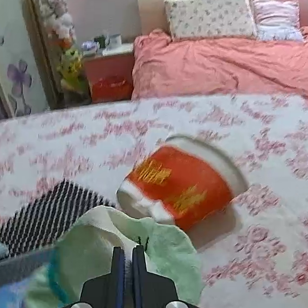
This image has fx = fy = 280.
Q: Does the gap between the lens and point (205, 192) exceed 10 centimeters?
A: Yes.
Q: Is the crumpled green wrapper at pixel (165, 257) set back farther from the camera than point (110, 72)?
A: No.
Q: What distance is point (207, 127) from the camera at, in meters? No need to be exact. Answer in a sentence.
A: From the lens, point (207, 127) is about 0.35 meters away.
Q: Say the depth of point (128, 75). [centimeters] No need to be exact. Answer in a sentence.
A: The camera sees point (128, 75) at a depth of 202 centimeters.
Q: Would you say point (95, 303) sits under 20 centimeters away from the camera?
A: Yes.
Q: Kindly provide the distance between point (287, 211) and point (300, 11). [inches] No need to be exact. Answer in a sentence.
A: The real-world distance between point (287, 211) and point (300, 11) is approximately 95 inches.
